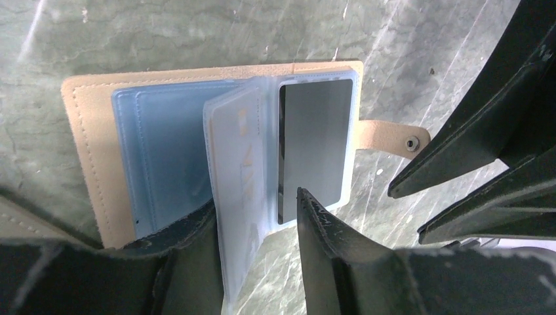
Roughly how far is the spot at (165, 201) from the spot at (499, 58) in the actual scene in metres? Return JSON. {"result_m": 0.179}
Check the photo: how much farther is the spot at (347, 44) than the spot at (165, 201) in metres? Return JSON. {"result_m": 0.037}
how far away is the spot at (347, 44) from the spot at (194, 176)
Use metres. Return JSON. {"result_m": 0.119}
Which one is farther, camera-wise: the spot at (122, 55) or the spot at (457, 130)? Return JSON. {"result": "spot at (457, 130)"}
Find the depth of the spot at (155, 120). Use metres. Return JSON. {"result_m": 0.121}
